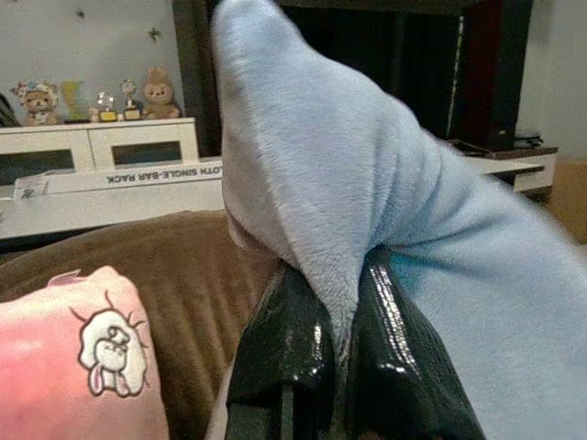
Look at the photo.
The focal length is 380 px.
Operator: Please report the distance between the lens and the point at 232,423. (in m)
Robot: Close to 0.058 metres.
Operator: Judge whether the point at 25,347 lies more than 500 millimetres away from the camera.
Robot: no
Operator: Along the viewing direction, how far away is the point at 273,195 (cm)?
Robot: Estimated at 7.6 centimetres.
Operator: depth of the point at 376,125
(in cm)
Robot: Roughly 9.2 centimetres.
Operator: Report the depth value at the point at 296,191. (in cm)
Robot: Depth: 7.6 centimetres.
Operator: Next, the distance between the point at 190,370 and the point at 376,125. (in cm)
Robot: I'd say 54.0 centimetres.
